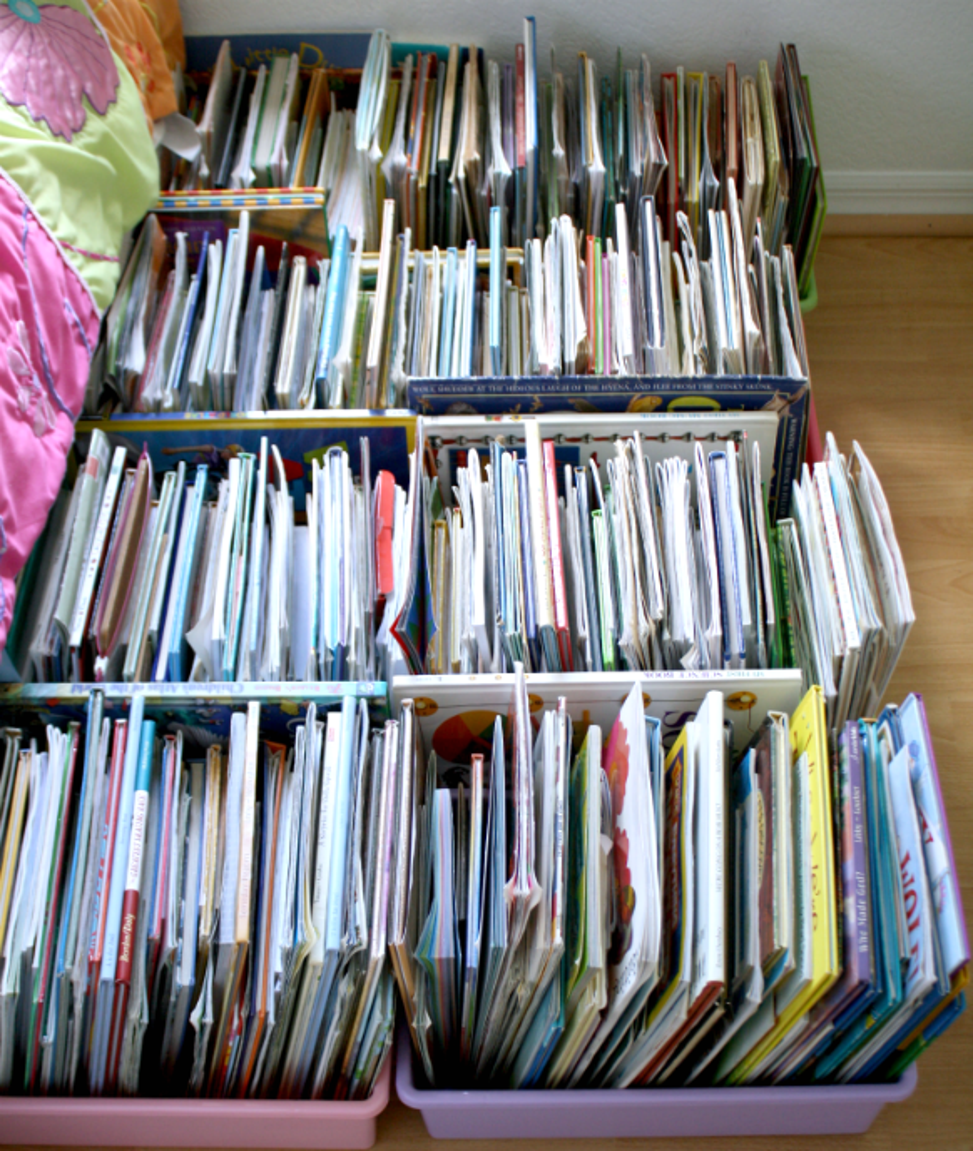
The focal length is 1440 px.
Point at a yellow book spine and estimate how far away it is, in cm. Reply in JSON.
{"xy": [821, 877], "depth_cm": 91.2}
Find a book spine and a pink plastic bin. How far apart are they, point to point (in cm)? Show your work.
Book spine: at (136, 854), depth ≈ 97.8 cm
Pink plastic bin: at (646, 1110), depth ≈ 102.8 cm
Difference in the image plane ≈ 40.0 cm
Depth difference = 102.8 − 97.8 = 5.0 cm
Distance = √(difference in the image plane² + depth difference²) = √(40.0² + 5.0²) = 40.3 cm
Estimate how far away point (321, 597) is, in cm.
110.3
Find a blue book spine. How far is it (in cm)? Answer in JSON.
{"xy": [186, 580], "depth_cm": 110.4}
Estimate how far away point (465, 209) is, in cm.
135.7
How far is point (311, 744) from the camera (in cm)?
102.4
